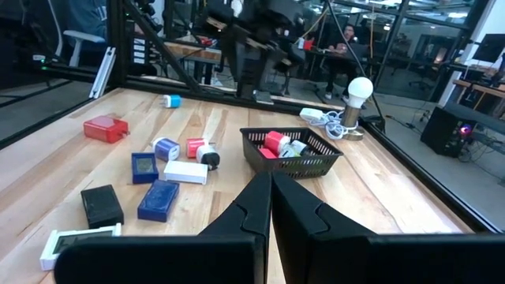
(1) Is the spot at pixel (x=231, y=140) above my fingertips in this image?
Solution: Yes
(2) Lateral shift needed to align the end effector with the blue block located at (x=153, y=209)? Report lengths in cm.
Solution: 12.6 left
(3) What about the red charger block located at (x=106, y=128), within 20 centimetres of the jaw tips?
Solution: No
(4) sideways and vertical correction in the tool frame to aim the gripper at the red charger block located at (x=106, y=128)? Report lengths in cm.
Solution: 26.1 left and 7.6 down
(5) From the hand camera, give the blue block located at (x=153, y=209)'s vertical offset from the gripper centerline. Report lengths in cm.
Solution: 12.3 down
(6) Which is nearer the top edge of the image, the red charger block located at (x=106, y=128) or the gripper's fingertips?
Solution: The red charger block located at (x=106, y=128)
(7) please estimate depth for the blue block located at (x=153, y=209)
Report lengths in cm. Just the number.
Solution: 30.0
